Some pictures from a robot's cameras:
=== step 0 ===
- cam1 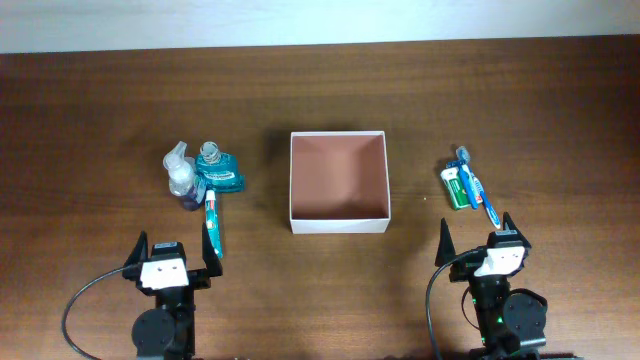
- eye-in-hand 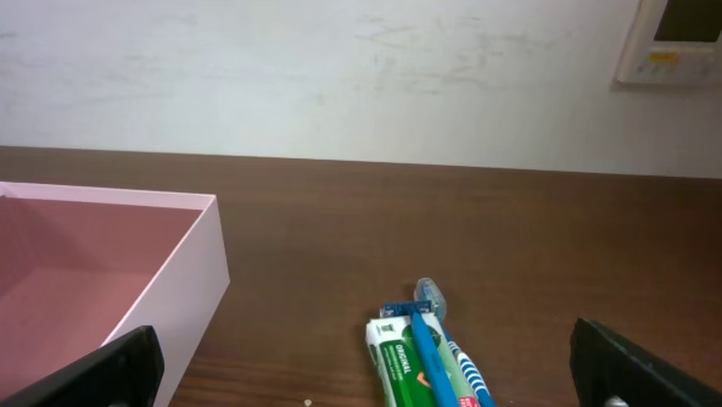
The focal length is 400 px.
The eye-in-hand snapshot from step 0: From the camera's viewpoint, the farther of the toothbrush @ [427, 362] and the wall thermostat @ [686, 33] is the wall thermostat.
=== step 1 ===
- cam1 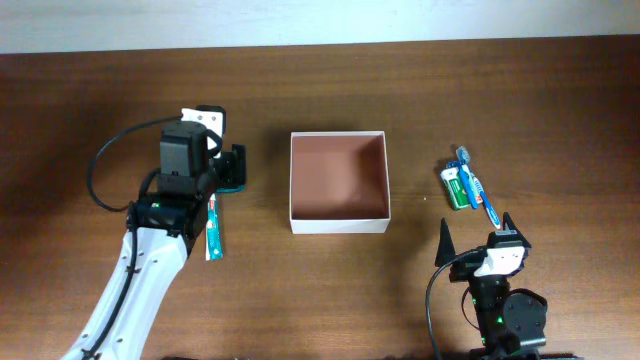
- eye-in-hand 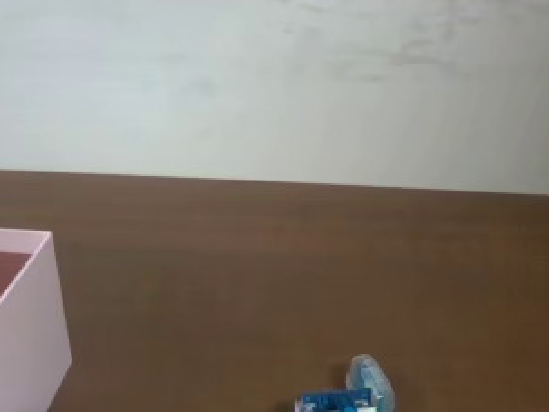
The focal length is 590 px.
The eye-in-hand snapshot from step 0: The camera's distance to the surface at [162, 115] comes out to 60.2 centimeters.
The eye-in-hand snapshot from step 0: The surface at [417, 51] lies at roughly 54.7 centimeters from the camera.
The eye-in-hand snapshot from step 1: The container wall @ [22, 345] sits 29.2 centimeters from the camera.
